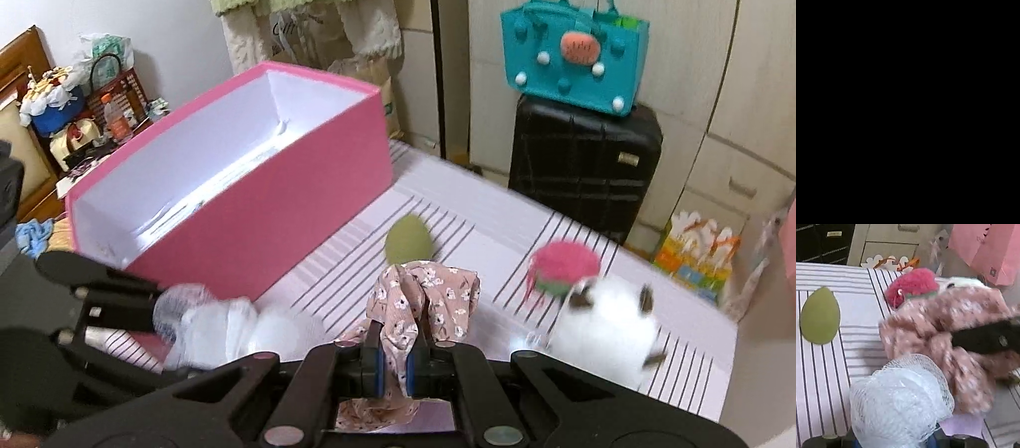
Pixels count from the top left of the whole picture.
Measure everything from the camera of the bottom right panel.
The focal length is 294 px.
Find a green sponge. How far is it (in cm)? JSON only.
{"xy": [820, 315], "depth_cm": 25.8}
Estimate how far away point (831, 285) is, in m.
0.341
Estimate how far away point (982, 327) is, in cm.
15.9
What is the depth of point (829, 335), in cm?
27.3
